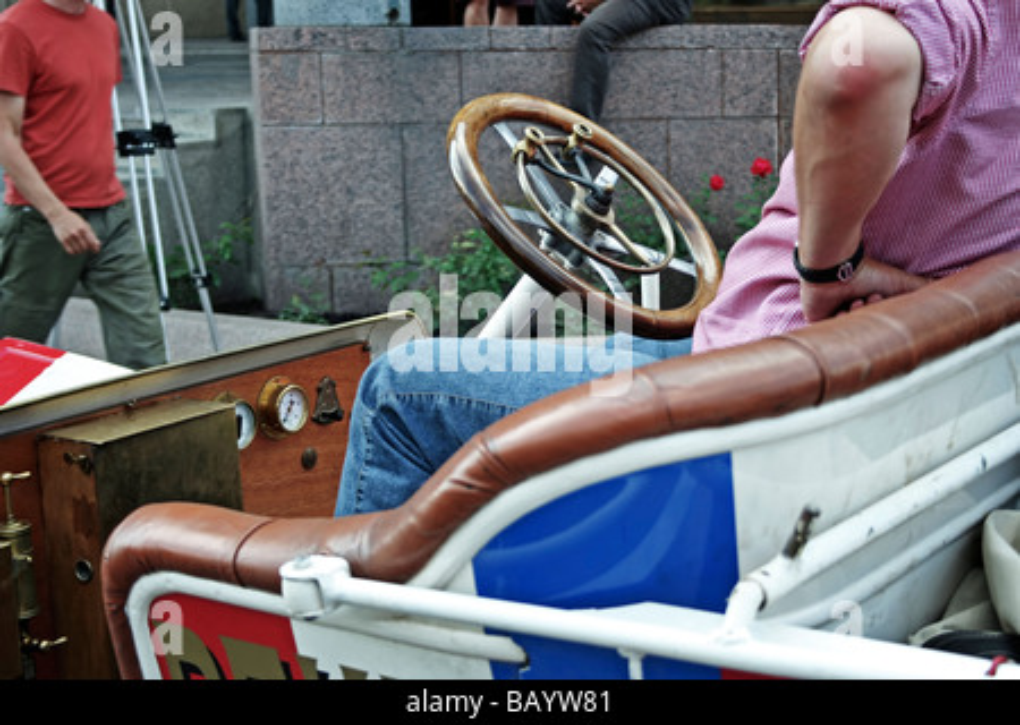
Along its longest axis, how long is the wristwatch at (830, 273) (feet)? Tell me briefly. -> 0.2 feet.
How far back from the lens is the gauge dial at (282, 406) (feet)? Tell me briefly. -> 8.0 feet from the camera.
